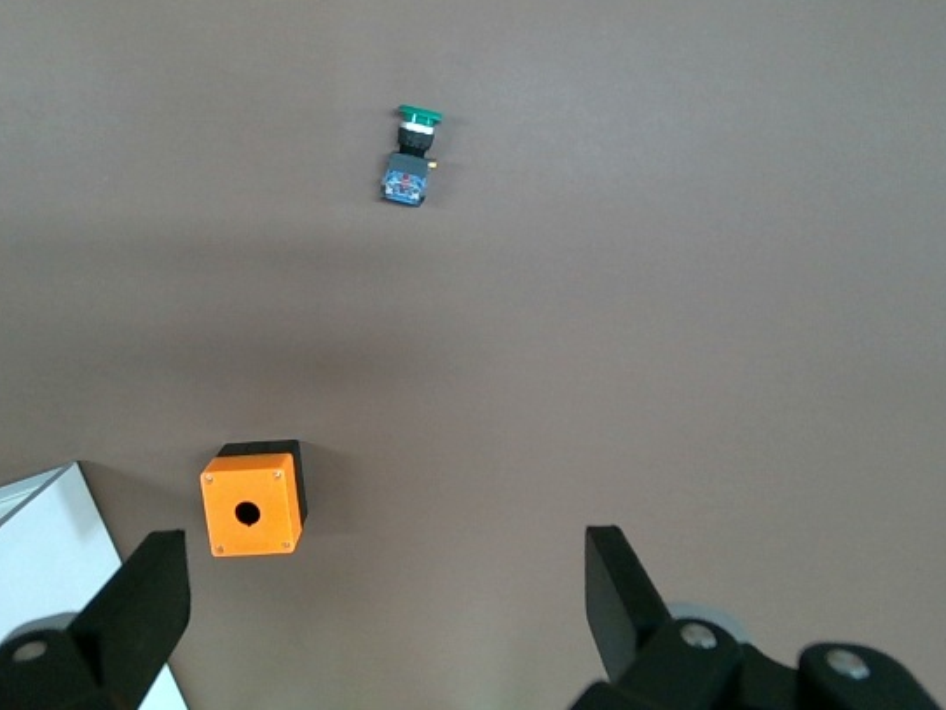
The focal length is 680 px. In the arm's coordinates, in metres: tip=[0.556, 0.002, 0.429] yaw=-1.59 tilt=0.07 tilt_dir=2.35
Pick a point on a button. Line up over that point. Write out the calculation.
Button: at (412, 161)
Going straight down, the gripper lands at: (437, 281)
Gap right in the picture ~ -0.019 m
Gap up in the picture ~ 0.103 m
Picture right, in the arm's axes = (cos(yaw), sin(yaw)) = (cos(-1.59), sin(-1.59)) = (-0.019, -1.000)
Picture up, in the arm's axes = (-sin(yaw), cos(yaw)) = (1.000, -0.019)
Move = gap right * picture right + gap up * picture up = -0.019 * (-0.019, -1.000) + 0.103 * (1.000, -0.019) = (0.103, 0.017) m
Target = tip + move = (0.556, 0.002) + (0.103, 0.017) = (0.659, 0.019) m
Distance to move = sqrt(0.103**2 + 0.017**2) = 0.104 m
Lined up to begin with (within 0.02 m)? 0.104 >= 0.02, so no
